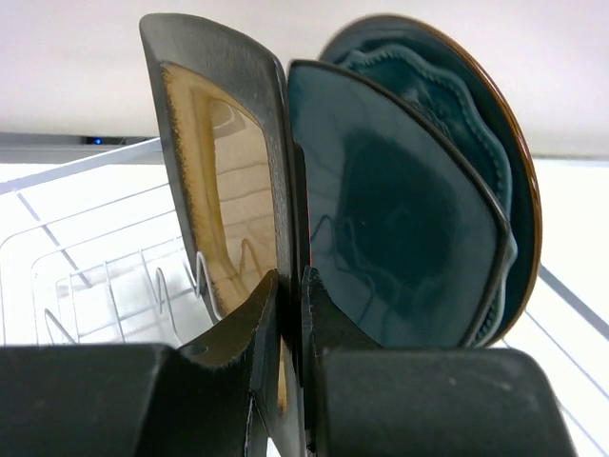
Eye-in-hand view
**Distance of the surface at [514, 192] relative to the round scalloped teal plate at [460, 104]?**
4.4 cm.

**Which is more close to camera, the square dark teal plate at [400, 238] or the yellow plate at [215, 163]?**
The square dark teal plate.

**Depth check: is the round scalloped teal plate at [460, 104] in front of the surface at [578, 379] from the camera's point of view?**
Yes.

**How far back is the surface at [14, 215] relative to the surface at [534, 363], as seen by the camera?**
34.9 cm.

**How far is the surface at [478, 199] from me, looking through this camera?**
13.5 cm.

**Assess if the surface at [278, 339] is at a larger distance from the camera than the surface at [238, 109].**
No.

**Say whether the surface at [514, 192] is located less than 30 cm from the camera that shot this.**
Yes.

